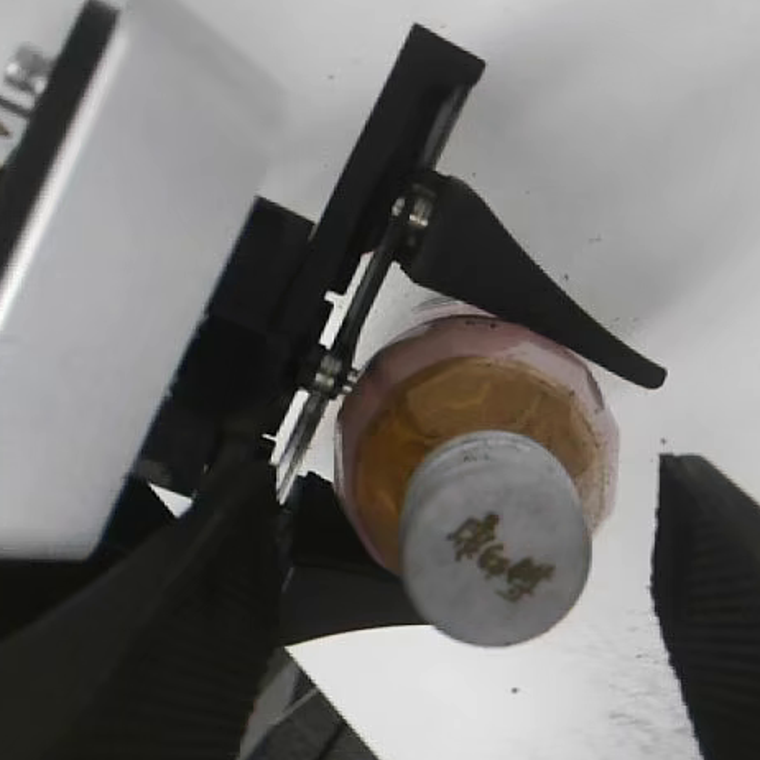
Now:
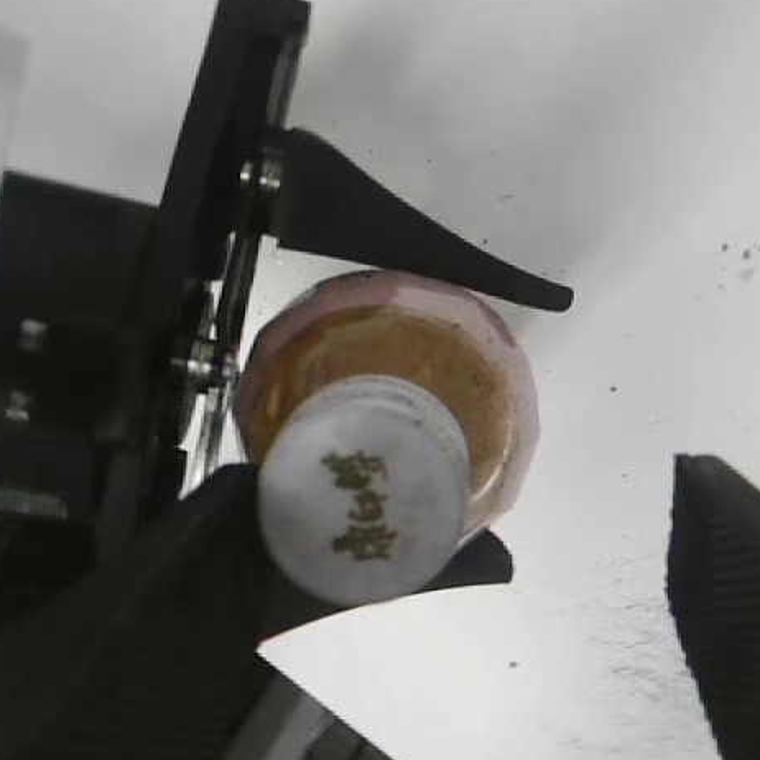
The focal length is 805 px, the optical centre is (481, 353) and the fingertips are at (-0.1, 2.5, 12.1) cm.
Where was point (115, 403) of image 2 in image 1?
[252, 402]
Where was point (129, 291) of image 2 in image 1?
[279, 297]
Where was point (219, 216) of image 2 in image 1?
[363, 241]
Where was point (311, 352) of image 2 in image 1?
[435, 390]
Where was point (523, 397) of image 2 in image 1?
[614, 469]
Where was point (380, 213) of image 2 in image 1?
[512, 270]
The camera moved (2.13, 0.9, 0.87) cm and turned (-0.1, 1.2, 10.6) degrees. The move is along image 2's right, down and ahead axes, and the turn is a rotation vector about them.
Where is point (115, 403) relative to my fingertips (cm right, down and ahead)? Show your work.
Same point in image 1: (252, 402)
Lens distortion: small
Without the rotation = (252, 402) rotated by (0.1, -1.2, -10.6) degrees = (247, 444)
Parallax in x = 247 − 115 = 132 px
Pixels from centre = 247 − 481 = -234 px
Depth = (focal length × move right − pixels from centre × move ahead) / parallax = (805 × 2.13 − (-234) × 0.87) / 132 = (1714.65 − (-203.58)) / 132 = 1918.23 / 132 = 14.5 cm
Right of the camera = (x − centre x) × depth / focal length = (115 − 481) × 14.5 / 805 = -6.6 cm
Down from the camera = (y − centre y) × depth / focal length = (403 − 353) × 14.5 / 805 = 0.9 cm
From the fingertips = (right, down, depth) − fingertips = (-6.6, 0.9, 14.5) − (-0.1, 2.5, 12.1) = (-6.5, -1.6, 2.4) cm
Between the fingers? no
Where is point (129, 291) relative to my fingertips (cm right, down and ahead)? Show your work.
Same point in image 1: (279, 297)
Lens distortion: small
Without the rotation = (279, 297) rotated by (0.1, -1.2, -10.6) degrees = (254, 335)
Parallax in x = 254 − 129 = 125 px
Pixels from centre = 254 − 481 = -227 px
Depth = (focal length × move right − pixels from centre × move ahead) / parallax = (805 × 2.13 − (-227) × 0.87) / 125 = (1714.65 − (-197.49)) / 125 = 1912.14 / 125 = 15.3 cm
Right of the camera = (x − centre x) × depth / focal length = (129 − 481) × 15.3 / 805 = -6.7 cm
Down from the camera = (y − centre y) × depth / focal length = (291 − 353) × 15.3 / 805 = -1.2 cm
From the fingertips = (right, down, depth) − fingertips = (-6.7, -1.2, 15.3) − (-0.1, 2.5, 12.1) = (-6.6, -3.7, 3.2) cm
Between the fingers? no
